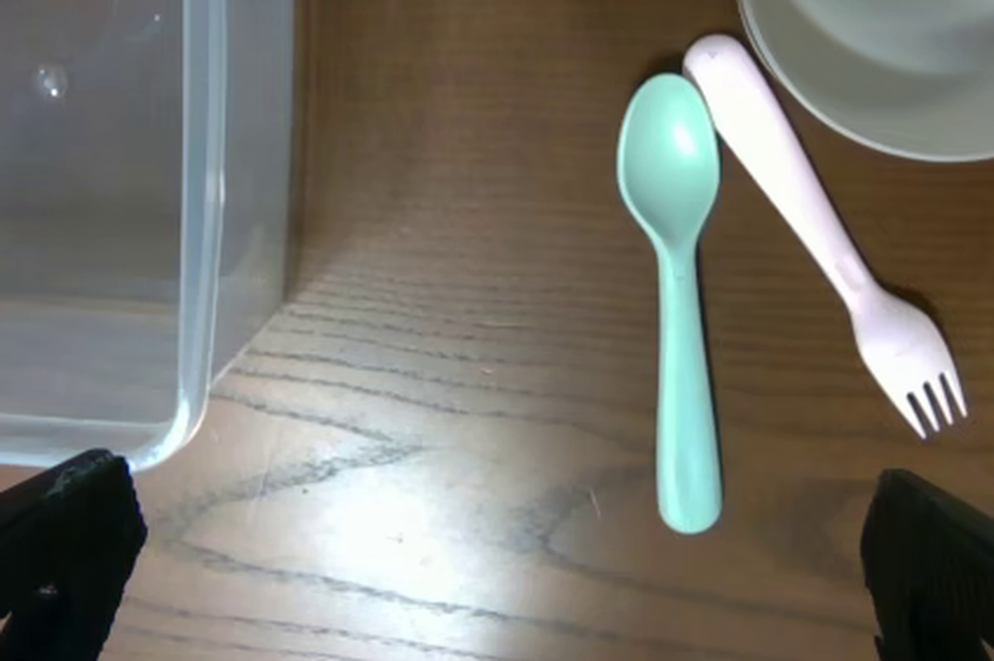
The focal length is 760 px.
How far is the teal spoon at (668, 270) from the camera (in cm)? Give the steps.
Actual size: about 16.0 cm
Edge pixels: (667, 76), (670, 528)
Size in pixels = sqrt((670 - 667)^2 + (528 - 76)^2) = 452 px
Depth = focal length * actual size / size in pixels = 760 * 16.0 / 452 = 26.9 cm
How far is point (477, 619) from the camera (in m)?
0.288
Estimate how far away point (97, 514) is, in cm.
8.8
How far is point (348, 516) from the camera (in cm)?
28.5
